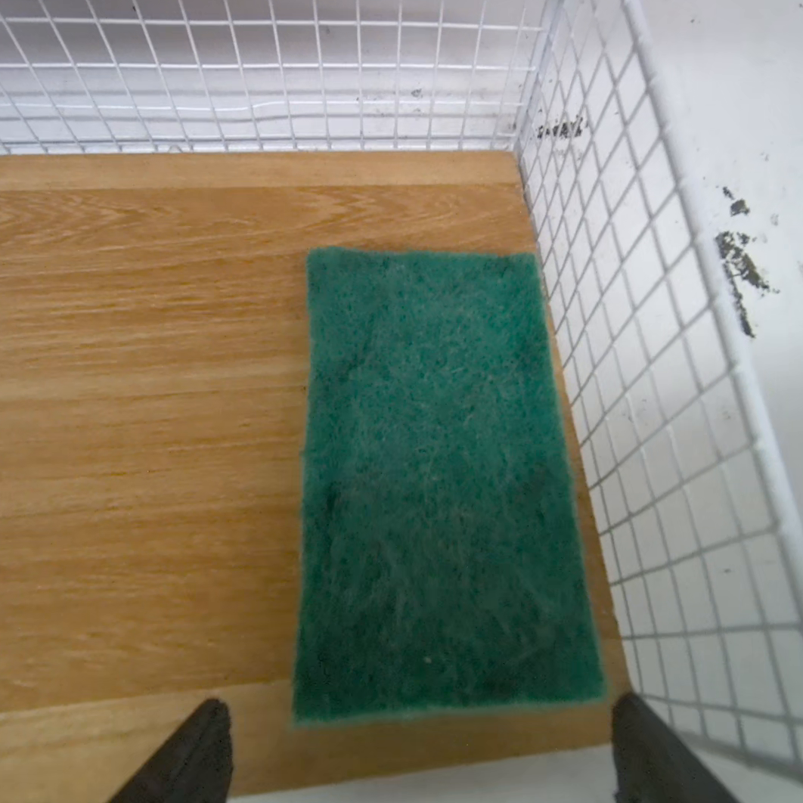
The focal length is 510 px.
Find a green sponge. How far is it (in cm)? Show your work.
Position in the image: (443, 606)
Opposite edges: (418, 252), (449, 709)
Size in the image = sqrt((449 - 418)^2 + (709 - 252)^2) = 458 px
Real size ≈ 11.2 cm
Distance = focal length * real size / size in the image = 510 * 11.2 / 458 = 12.5 cm
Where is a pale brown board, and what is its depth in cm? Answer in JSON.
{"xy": [4, 348], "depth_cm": 15.1}
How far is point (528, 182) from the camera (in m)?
0.197
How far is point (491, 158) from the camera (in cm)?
19.8
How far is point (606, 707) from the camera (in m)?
0.130
